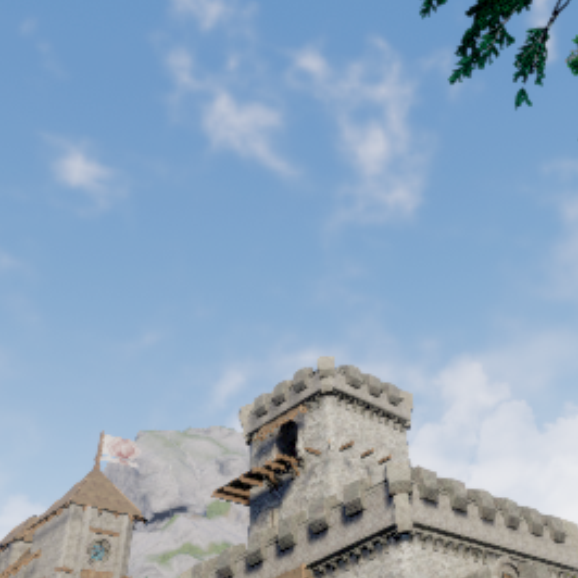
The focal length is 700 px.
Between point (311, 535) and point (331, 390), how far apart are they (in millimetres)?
15519

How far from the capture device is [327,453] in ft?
184

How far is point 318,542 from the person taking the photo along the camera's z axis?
145 feet

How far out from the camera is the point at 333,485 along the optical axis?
177 ft

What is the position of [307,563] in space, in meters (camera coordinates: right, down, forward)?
(1.64, 16.72, 44.20)

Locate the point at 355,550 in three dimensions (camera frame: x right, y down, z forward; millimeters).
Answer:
(4301, 15284, 41718)

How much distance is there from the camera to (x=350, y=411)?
196 feet

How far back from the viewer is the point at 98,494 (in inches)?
2683

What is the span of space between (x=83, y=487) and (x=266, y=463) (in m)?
19.2

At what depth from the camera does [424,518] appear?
134 ft

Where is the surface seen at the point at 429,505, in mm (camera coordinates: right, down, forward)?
(8740, 12988, 41730)

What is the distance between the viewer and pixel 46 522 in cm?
6773

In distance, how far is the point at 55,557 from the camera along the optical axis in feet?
209

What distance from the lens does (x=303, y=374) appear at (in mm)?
60915

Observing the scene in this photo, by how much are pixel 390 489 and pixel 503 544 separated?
10531mm
